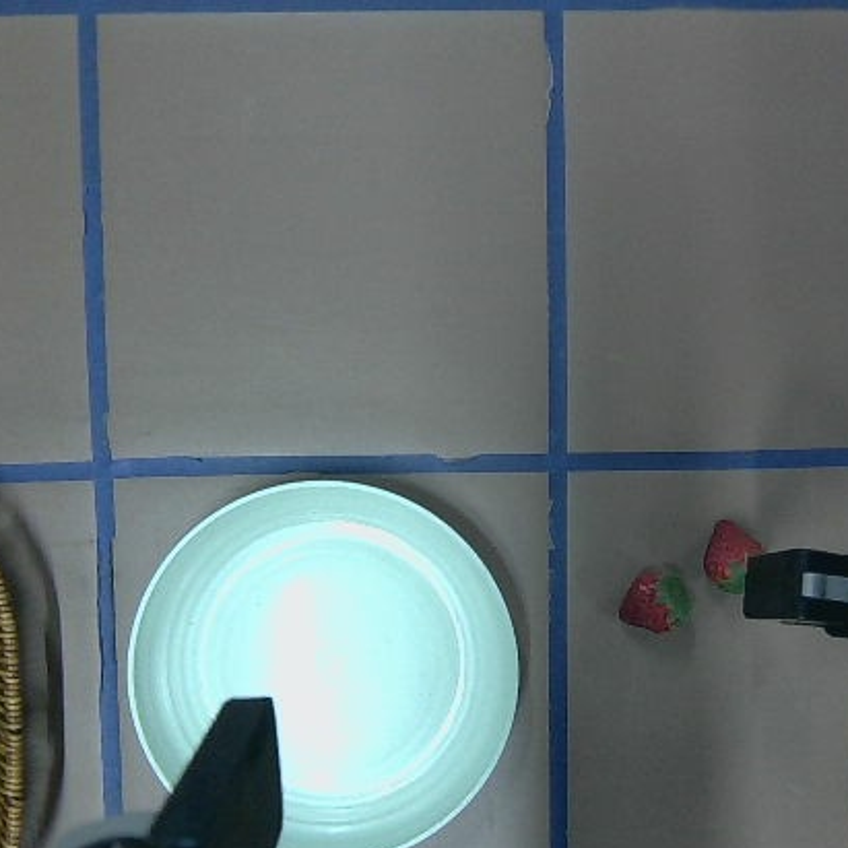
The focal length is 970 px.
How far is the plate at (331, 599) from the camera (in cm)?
49.8
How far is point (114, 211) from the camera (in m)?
0.496
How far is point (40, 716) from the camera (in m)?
0.512
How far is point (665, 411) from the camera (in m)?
0.508
